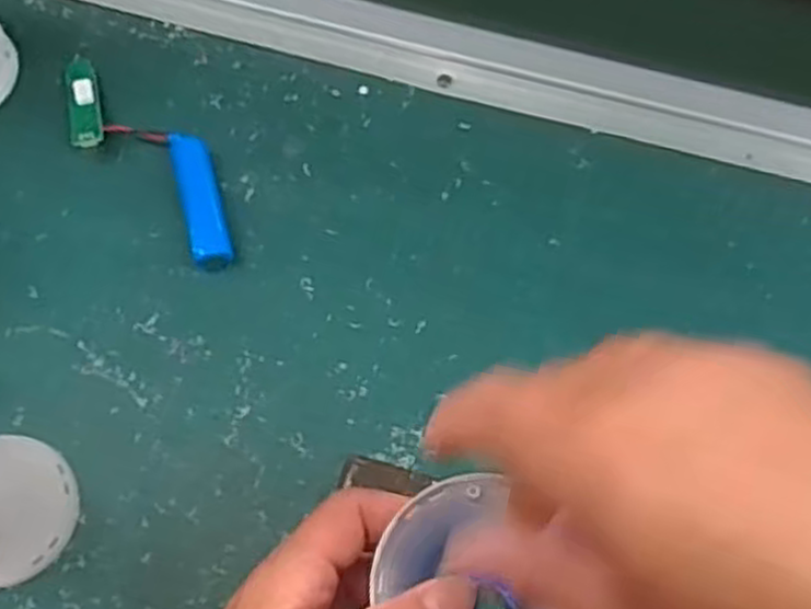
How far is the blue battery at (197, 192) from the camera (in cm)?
42.0
